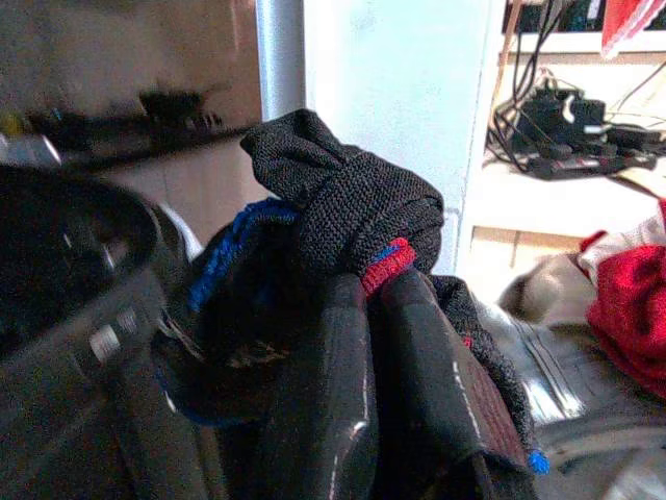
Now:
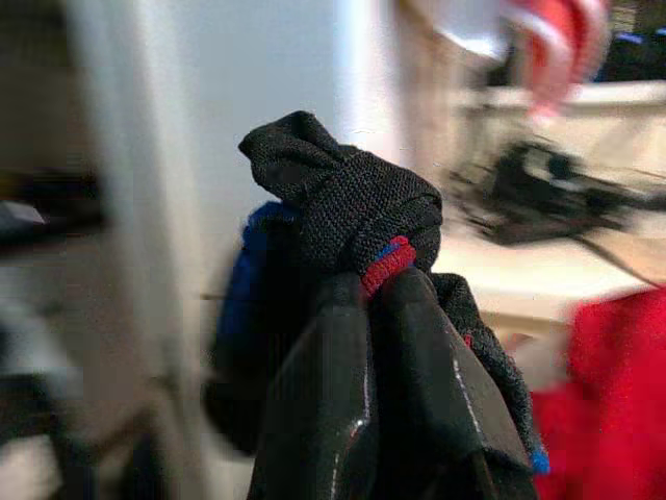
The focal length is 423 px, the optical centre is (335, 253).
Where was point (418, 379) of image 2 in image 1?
on the gripper
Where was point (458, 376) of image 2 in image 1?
on the gripper
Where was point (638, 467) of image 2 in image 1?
out of view
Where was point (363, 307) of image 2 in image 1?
on the gripper
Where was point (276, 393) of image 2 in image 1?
on the gripper
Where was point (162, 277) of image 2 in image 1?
hidden
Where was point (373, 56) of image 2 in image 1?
out of view
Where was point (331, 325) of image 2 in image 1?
on the gripper
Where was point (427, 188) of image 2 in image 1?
on the gripper
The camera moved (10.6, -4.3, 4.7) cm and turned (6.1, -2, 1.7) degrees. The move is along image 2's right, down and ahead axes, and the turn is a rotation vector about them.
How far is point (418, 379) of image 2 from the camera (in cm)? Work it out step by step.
In image 1: it moves with the camera, so can't triangulate
Estimated depth ≈ 6.1 cm
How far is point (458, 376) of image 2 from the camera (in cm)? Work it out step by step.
In image 1: it moves with the camera, so can't triangulate
Estimated depth ≈ 6.1 cm
